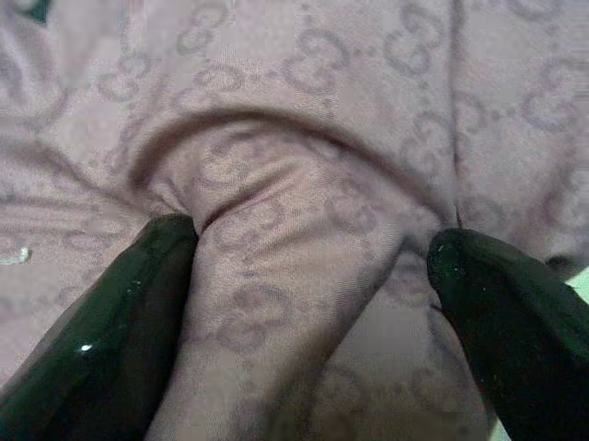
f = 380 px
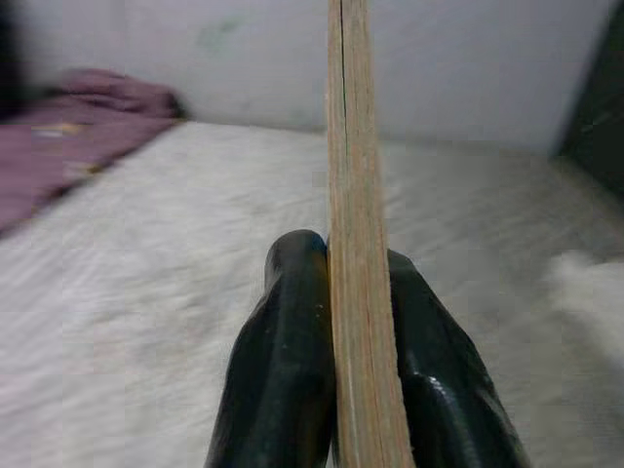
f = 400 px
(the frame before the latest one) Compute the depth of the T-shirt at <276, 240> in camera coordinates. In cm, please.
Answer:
Approximately 7.8 centimeters.
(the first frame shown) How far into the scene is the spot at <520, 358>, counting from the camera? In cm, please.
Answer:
Its depth is about 6.7 centimeters.
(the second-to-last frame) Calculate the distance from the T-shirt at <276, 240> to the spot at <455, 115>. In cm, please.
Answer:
I get 5.6 centimeters.
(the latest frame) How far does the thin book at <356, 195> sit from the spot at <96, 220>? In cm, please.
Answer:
It comes to 86.3 centimeters.
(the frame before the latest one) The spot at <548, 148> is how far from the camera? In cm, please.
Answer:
Estimated at 9.5 centimeters.
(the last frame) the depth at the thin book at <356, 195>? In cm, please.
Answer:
7.4 centimeters.
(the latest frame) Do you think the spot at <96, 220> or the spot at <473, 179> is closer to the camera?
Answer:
It's the spot at <96, 220>.
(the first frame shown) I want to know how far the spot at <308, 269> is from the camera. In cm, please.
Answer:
7.7 centimeters, roughly.
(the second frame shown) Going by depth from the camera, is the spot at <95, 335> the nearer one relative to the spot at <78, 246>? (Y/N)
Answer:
Y.
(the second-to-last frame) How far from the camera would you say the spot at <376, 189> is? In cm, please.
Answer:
Somewhere near 8.8 centimeters.
